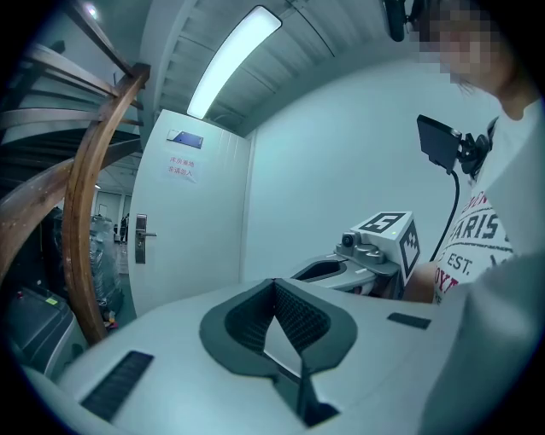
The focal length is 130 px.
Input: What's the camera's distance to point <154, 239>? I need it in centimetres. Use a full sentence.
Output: From where the picture was taken, point <154, 239> is about 71 cm away.
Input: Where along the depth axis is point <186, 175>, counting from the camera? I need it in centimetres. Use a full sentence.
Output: The camera is separated from point <186, 175> by 87 cm.
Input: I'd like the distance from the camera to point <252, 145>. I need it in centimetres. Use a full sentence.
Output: The camera is separated from point <252, 145> by 121 cm.
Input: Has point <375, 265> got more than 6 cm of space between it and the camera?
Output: yep
